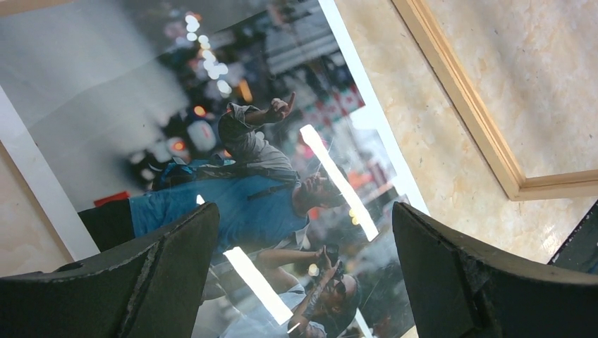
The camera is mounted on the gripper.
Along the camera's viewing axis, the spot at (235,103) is 0.267 metres out.
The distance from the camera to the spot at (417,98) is 0.347 metres.
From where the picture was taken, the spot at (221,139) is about 0.261 metres away.
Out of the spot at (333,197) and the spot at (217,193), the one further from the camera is the spot at (333,197).
